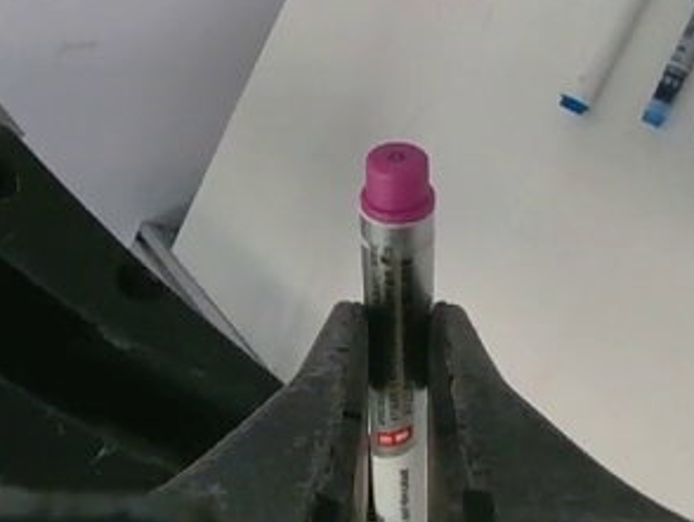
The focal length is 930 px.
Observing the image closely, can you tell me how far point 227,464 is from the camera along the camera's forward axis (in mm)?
88

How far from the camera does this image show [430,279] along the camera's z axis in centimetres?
14.0

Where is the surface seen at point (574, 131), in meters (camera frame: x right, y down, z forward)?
(0.116, -0.066, 0.458)

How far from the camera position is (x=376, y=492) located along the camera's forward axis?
0.168 metres

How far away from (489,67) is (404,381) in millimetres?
401

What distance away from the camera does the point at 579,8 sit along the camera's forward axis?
47.5 cm

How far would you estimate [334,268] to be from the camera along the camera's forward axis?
0.591 m

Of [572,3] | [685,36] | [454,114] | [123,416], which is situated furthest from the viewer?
[454,114]

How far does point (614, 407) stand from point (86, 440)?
285 mm

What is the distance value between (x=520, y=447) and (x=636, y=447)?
1.059 feet

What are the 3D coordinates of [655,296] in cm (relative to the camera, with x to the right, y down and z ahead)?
(13.6, 1.6, 39.8)

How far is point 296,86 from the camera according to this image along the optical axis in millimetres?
686

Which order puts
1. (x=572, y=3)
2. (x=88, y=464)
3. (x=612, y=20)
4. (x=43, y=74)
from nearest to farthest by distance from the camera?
(x=88, y=464) < (x=612, y=20) < (x=572, y=3) < (x=43, y=74)

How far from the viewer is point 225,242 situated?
0.712m

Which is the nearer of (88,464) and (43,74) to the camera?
(88,464)

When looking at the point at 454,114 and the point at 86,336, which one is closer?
the point at 86,336

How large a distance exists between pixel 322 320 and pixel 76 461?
0.423 meters

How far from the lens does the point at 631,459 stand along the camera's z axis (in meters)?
0.389

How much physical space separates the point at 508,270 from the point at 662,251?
91 mm

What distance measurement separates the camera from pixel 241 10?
0.789m

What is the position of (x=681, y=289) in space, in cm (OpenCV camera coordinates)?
(14.4, 1.2, 38.8)

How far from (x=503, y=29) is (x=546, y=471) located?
46.8 cm

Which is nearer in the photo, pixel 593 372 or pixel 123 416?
pixel 123 416
